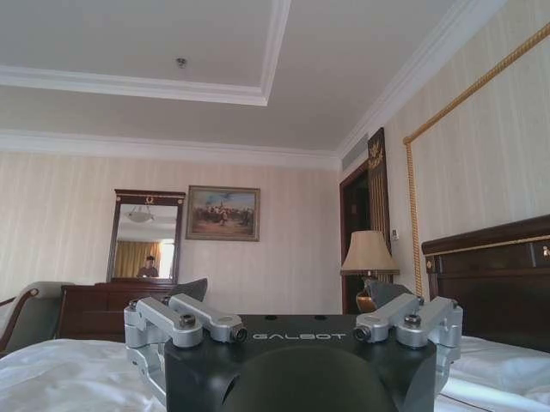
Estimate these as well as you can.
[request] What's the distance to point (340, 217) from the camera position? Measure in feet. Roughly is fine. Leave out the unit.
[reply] 12
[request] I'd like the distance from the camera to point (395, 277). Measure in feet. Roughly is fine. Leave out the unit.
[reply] 8
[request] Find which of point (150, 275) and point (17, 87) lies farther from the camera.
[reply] point (150, 275)
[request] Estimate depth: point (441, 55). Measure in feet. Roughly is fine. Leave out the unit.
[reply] 7
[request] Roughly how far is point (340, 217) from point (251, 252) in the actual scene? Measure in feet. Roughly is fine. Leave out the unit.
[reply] 4
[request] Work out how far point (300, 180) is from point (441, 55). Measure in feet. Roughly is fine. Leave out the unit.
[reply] 7
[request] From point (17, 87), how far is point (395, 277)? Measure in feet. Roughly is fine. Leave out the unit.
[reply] 11
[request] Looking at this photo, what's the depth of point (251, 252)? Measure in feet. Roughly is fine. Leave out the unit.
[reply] 12
